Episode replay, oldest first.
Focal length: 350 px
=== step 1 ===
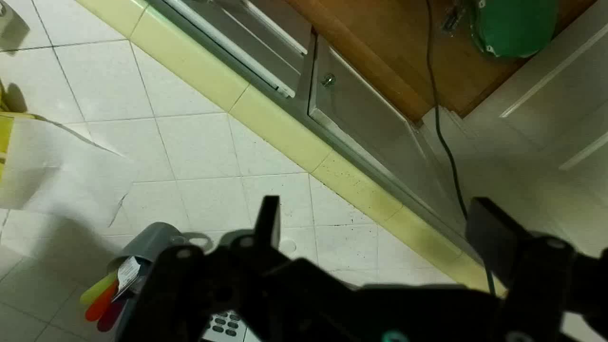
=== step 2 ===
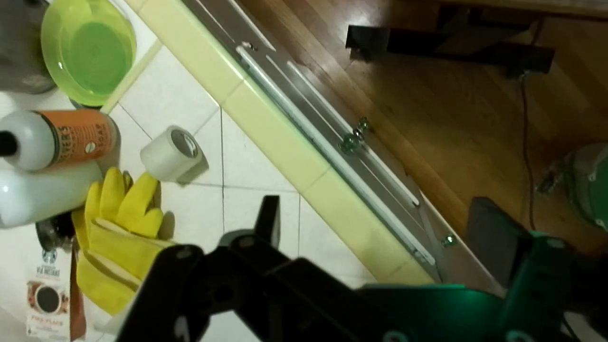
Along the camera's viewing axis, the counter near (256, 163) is 46.4 centimetres out.
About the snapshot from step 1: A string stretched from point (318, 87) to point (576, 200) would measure 57.2 centimetres.
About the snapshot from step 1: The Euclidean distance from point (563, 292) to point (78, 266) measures 79.9 centimetres.
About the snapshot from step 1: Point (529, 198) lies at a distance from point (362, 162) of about 47.8 centimetres.
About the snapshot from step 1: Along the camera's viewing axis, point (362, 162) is 58.2 centimetres out.
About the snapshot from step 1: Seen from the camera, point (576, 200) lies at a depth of 71.0 centimetres.
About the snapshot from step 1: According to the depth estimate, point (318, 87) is 70.1 centimetres from the camera.
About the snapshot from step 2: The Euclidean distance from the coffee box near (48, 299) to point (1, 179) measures 26.0 centimetres.
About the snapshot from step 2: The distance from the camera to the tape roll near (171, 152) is 42.7 centimetres.
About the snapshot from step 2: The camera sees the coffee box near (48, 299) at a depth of 55.2 centimetres.
